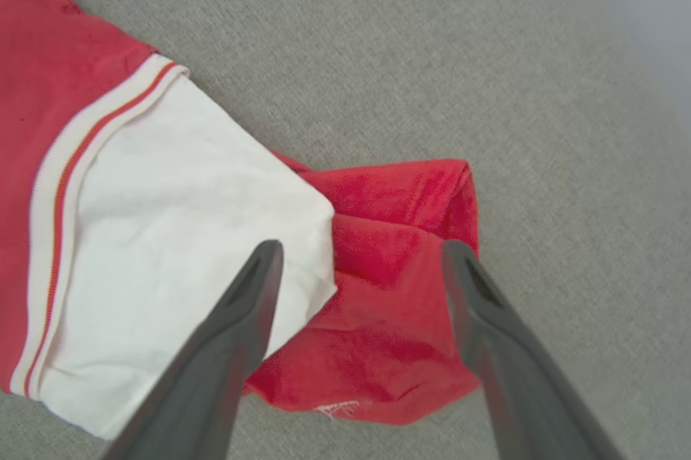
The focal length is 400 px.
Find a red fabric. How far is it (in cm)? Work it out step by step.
Pixel: (368, 364)
Edges: (361, 419), (367, 167)
Size in the image = √((367 − 361)² + (419 − 167)²) = 252 px
Actual size ≈ 12.2 cm
Depth = focal length × actual size ÷ size in the image = 400 × 12.2 ÷ 252 = 19.4 cm
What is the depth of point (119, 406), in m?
0.162
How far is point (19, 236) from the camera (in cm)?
15.8
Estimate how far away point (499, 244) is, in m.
0.224
